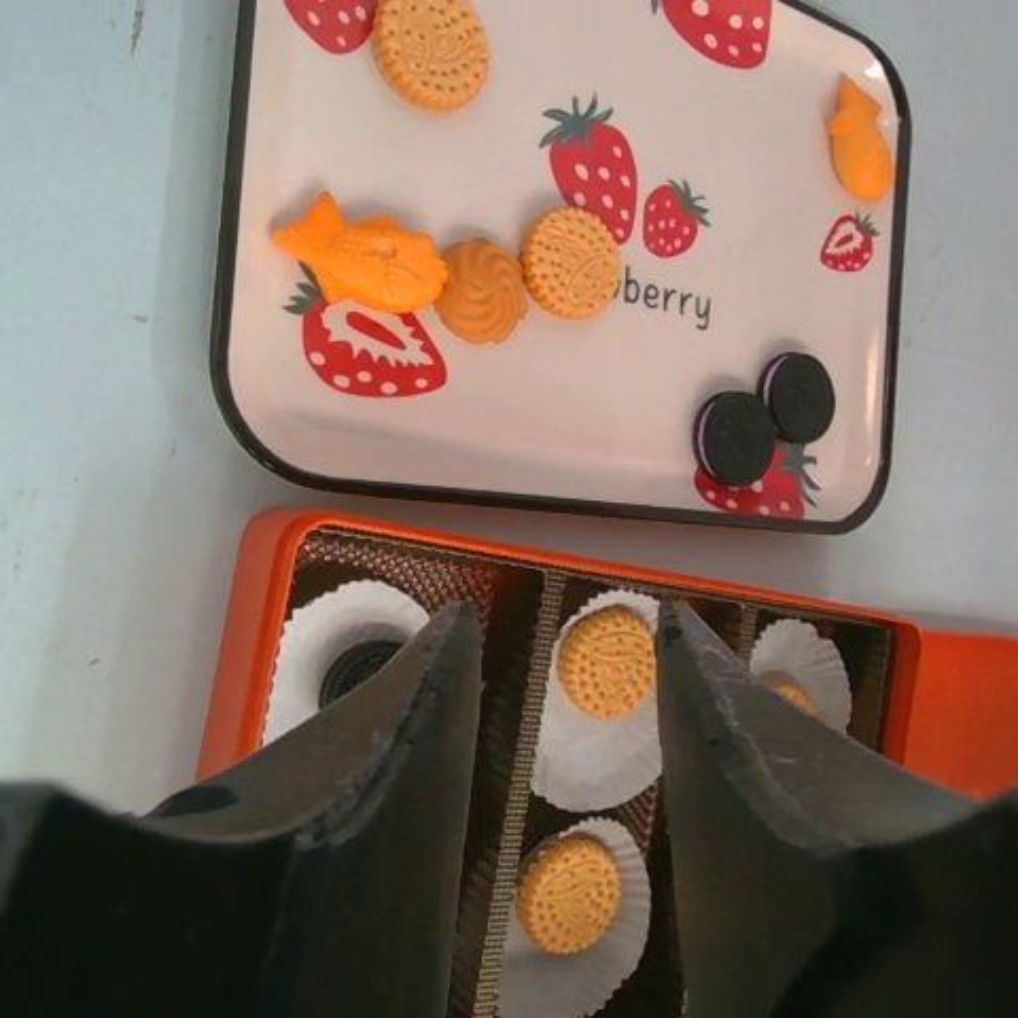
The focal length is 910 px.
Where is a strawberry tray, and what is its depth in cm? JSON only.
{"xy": [647, 115], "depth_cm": 42.0}
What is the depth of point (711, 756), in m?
0.090
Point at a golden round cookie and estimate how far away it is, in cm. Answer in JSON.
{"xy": [567, 253], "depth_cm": 38.5}
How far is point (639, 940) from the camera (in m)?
0.406
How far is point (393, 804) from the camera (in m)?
0.081
